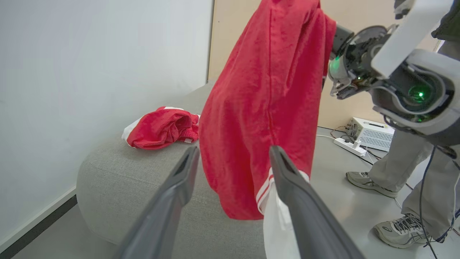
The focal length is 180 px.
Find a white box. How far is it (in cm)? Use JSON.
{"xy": [370, 132], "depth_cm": 132.2}
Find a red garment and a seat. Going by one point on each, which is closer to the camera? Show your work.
Red garment: at (262, 90), depth: about 17.9 cm
Seat: at (118, 172), depth: about 38.1 cm
Depths: 17.9 < 38.1
Closer: red garment
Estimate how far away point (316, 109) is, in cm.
18.3
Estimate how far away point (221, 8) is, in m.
1.275
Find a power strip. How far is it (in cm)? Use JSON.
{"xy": [350, 145], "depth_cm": 133.2}
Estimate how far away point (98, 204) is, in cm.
38.6
